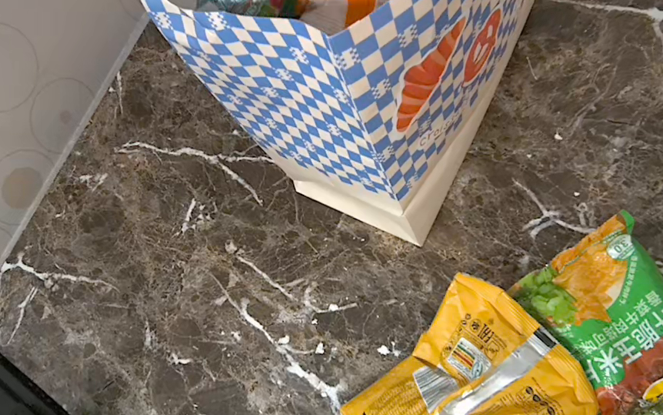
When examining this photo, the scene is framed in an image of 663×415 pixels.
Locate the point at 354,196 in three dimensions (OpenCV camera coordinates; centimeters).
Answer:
(2.1, -0.9, 46.8)

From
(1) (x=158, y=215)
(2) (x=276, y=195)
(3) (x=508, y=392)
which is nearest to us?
(3) (x=508, y=392)

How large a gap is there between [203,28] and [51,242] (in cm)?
45.9

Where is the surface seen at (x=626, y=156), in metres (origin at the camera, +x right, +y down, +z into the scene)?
(0.268, -0.043, 0.474)

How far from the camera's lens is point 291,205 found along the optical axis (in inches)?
22.14

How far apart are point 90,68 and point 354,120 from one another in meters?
0.575

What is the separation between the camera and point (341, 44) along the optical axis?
0.924ft

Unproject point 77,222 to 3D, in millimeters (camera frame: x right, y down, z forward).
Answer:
(-322, 19, 651)

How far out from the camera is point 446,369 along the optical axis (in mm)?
402

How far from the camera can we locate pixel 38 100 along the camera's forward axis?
0.708 metres

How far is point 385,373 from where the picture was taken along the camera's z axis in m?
0.447

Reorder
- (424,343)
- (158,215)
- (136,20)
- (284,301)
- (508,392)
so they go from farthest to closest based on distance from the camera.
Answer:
(136,20)
(158,215)
(284,301)
(424,343)
(508,392)

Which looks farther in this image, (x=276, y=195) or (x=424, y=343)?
(x=276, y=195)

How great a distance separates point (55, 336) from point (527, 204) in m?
0.540

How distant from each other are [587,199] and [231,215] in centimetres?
36.1

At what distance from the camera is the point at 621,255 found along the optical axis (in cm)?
40.5

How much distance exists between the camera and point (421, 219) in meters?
0.479

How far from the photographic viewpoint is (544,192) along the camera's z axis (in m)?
0.486

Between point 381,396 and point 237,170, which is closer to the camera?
point 381,396

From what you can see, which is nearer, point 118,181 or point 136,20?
point 118,181

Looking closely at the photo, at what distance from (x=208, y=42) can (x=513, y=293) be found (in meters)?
0.297

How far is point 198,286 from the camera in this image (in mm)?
565

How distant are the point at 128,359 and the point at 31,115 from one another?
359mm
